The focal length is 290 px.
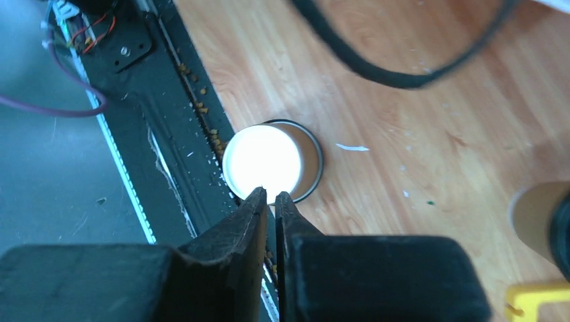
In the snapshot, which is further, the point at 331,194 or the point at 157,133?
the point at 157,133

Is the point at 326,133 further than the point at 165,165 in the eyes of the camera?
No

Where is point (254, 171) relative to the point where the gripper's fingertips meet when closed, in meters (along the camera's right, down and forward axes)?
(-0.016, -0.009, 0.077)

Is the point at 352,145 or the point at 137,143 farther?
the point at 137,143

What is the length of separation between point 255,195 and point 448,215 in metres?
0.24

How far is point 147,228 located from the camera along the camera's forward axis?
0.36 metres

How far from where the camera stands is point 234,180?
0.755ft

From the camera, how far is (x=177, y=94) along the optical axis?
0.35 meters

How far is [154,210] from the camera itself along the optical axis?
357 millimetres

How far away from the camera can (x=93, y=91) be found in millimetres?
377

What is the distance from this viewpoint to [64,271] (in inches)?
1.27

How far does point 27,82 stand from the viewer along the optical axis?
40.5cm

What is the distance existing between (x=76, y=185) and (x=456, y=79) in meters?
0.48

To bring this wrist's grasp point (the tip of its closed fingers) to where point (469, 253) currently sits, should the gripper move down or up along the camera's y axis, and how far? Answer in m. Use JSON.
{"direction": "down", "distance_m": 0.075}

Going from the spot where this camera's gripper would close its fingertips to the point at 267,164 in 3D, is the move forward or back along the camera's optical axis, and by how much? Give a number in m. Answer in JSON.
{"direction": "forward", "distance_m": 0.074}

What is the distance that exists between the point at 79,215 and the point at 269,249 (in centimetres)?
26.6

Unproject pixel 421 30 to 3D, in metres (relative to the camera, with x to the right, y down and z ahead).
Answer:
(0.141, -0.131, 0.289)

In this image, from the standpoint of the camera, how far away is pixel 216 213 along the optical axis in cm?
34.2

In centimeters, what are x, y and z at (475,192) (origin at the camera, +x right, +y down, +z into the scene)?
(18.9, 3.3, 27.9)

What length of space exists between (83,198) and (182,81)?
208 mm

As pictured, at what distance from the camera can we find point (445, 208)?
28.5cm

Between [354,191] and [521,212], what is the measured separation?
0.14 meters

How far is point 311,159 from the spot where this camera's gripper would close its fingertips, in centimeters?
14.5

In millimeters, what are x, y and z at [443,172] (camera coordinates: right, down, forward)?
(161, 13, 285)

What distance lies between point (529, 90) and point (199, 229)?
371 mm
